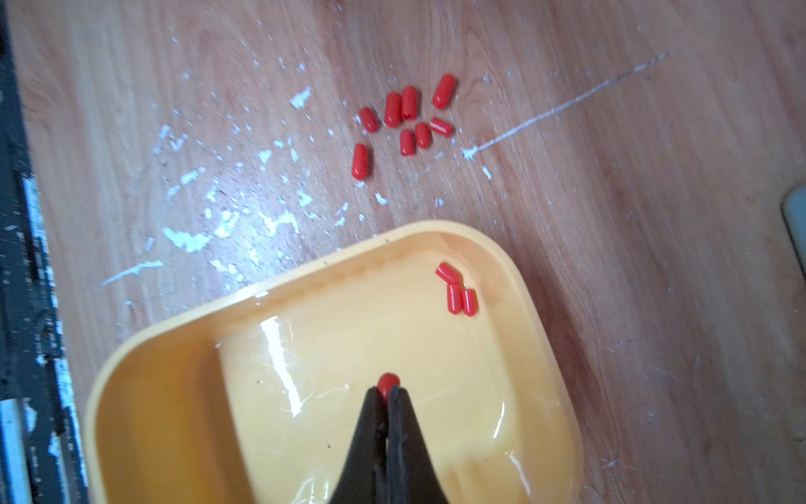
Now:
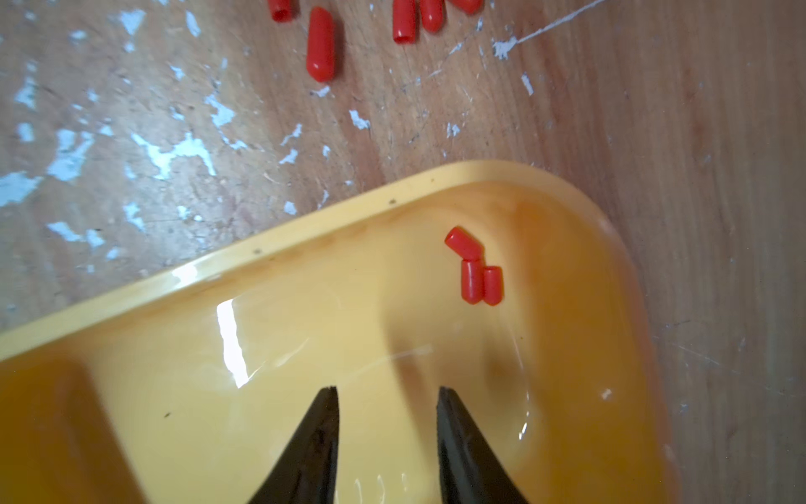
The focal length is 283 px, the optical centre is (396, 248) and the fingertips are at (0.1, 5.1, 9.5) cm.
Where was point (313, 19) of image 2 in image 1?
[356, 147]
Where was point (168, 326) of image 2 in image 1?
[265, 323]
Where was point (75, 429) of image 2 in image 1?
[206, 386]
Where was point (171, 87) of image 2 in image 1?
[280, 187]
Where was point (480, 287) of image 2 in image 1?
[460, 303]
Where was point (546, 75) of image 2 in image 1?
[499, 166]
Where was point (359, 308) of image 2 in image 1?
[381, 316]
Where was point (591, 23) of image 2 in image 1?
[526, 134]
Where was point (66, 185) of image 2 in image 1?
[222, 240]
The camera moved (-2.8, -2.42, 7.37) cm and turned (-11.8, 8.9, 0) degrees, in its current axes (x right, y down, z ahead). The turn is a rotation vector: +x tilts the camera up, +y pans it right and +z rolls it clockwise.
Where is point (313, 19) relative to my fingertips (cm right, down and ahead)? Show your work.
Same point in image 1: (356, 147)
Lens distortion: small
Corrected for the turn = (356, 147) rotated by (11.8, -8.9, 0) degrees = (303, 69)
Parallax in y = 69 - 19 = 50 px
Pixels from centre = 69 - 248 = -179 px
Depth = (focal length × move down - pixels from centre × move ahead) / parallax = (283 × (-2.42) - (-179) × 7.37) / 50 = (-684.86 - (-1319.23)) / 50 = 634.37 / 50 = 12.7 cm
Right of the camera ≈ -3.7 cm
Down from the camera ≈ -9.6 cm
Offset = (right, down, depth) - fingertips = (-3.7, -9.6, 12.7) - (0.1, 5.1, 9.5) = (-3.8, -14.7, 3.2) cm
Between the fingers? no
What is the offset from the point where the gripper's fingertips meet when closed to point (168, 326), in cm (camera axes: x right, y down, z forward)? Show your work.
Same point in image 1: (265, 323)
Lens distortion: small
Corrected for the turn = (265, 323) rotated by (11.8, -8.9, 0) degrees = (213, 267)
Parallax in y = 267 - 326 = -59 px
Pixels from centre = 267 - 248 = 19 px
Depth = (focal length × move down - pixels from centre × move ahead) / parallax = (283 × (-2.42) - 19 × 7.37) / (-59) = (-684.86 - 140.03) / (-59) = -824.89 / (-59) = 14.0 cm
Right of the camera ≈ -11.3 cm
Down from the camera ≈ 3.6 cm
Offset = (right, down, depth) - fingertips = (-11.3, 3.6, 14.0) - (0.1, 5.1, 9.5) = (-11.4, -1.5, 4.5) cm
Between the fingers? no
